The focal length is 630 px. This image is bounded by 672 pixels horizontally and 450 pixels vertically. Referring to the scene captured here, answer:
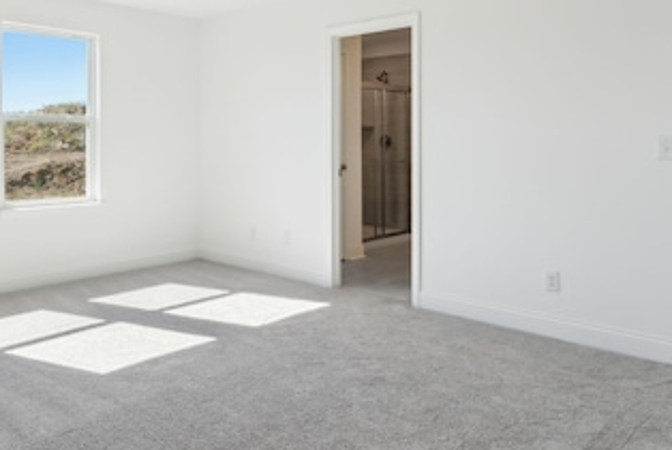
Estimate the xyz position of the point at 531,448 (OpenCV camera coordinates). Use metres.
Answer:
(0.73, 0.85, 2.79)

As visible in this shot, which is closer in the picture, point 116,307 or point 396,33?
point 116,307

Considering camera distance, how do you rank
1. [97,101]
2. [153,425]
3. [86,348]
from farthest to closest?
[97,101] → [86,348] → [153,425]

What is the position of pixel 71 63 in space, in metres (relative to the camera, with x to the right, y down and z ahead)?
(-2.27, -1.38, 5.03)

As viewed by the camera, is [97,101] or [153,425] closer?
[153,425]

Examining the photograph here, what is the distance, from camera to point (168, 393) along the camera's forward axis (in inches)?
121

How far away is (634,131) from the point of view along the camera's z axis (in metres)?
3.88

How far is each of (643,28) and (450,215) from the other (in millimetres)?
1612

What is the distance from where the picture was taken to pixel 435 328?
4.36 metres

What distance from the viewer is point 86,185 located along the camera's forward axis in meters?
5.29

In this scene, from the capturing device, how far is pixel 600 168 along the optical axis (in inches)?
158

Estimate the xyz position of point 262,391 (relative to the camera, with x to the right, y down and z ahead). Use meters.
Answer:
(-0.38, 0.79, 3.18)

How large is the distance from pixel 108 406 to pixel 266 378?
2.69ft

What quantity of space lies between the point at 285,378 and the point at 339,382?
27 cm

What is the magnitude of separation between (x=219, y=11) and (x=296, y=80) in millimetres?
1122

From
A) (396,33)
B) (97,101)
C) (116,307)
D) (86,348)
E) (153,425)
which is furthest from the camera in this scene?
(396,33)

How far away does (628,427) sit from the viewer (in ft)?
10.0

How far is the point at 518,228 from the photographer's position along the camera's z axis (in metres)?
4.37

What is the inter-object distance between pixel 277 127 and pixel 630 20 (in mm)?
2737

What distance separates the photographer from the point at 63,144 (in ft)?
16.6

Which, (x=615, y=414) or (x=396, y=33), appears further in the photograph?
(x=396, y=33)

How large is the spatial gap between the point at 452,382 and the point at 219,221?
125 inches

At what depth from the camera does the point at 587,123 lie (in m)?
4.03
